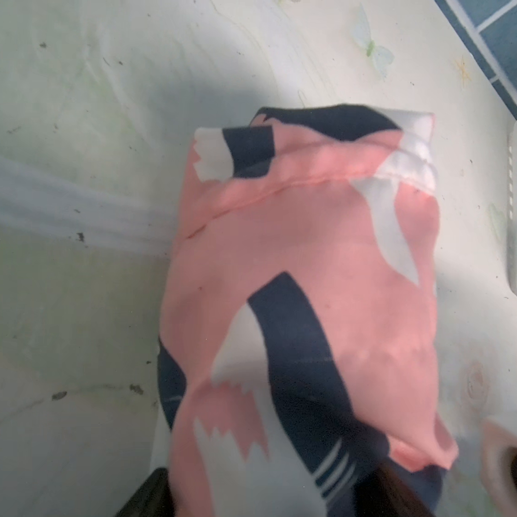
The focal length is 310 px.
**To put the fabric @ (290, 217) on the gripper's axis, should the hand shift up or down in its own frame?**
up

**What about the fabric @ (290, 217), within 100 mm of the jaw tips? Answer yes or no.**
yes

